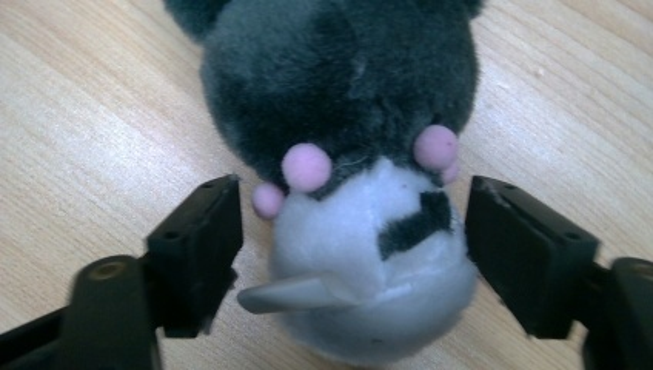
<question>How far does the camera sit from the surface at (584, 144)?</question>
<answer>I'd say 121 mm.</answer>
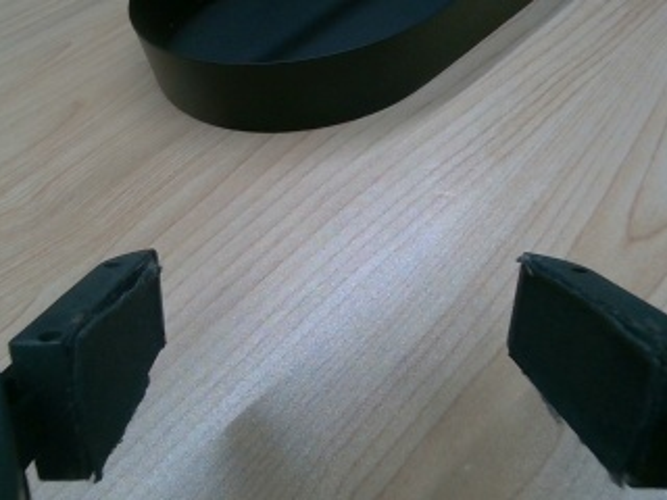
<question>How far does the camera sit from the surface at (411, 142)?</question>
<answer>I'd say 172 mm.</answer>
